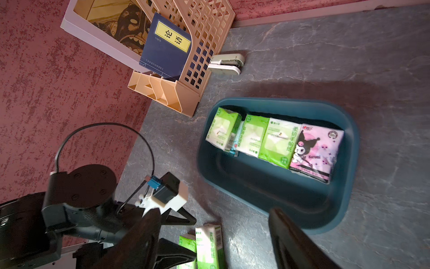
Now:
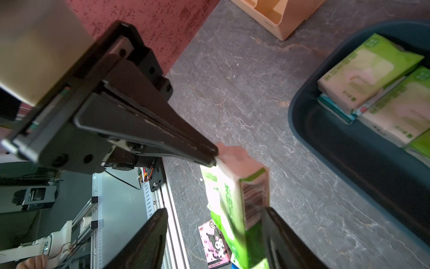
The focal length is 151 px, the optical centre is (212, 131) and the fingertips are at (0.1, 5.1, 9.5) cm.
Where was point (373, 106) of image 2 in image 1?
[238, 142]
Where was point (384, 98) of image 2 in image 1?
[240, 136]
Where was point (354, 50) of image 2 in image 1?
[214, 117]
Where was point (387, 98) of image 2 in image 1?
[241, 135]
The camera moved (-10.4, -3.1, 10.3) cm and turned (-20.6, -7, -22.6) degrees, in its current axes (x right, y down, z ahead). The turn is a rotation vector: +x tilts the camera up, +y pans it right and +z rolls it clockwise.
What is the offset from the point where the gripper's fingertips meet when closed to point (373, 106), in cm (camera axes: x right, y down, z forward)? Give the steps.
In image 1: (238, 142)
Lens distortion: small
Corrected for the turn = (238, 142) rotated by (20.6, 7, 22.6) degrees = (263, 101)
Disparity in x = 263 - 373 = -110 px
Pixels from centre = 263 - 212 = 51 px
Depth = (focal length * move right - pixels from centre * move ahead) / disparity = (151 * (-10.4) - 51 * 10.3) / (-110) = (-1570.4 - 525.3) / (-110) = -2095.7 / (-110) = 19.1 cm
Right of the camera ~ 20.6 cm
Down from the camera ~ -2.9 cm
Offset = (right, down, depth) - fingertips = (20.6, -2.9, 19.1) - (0.1, 5.1, 9.5) = (20.5, -8.0, 9.6) cm
Between the fingers? no
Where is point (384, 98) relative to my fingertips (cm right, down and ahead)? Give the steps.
In image 1: (240, 136)
Lens distortion: small
Corrected for the turn = (240, 136) rotated by (20.6, 7, 22.6) degrees = (268, 96)
Disparity in x = 268 - 384 = -116 px
Pixels from centre = 268 - 212 = 56 px
Depth = (focal length * move right - pixels from centre * move ahead) / disparity = (151 * (-10.4) - 56 * 10.3) / (-116) = (-1570.4 - 576.8) / (-116) = -2147.2 / (-116) = 18.5 cm
Right of the camera ~ 21.2 cm
Down from the camera ~ -3.8 cm
Offset = (right, down, depth) - fingertips = (21.2, -3.8, 18.5) - (0.1, 5.1, 9.5) = (21.1, -8.9, 9.0) cm
Between the fingers? no
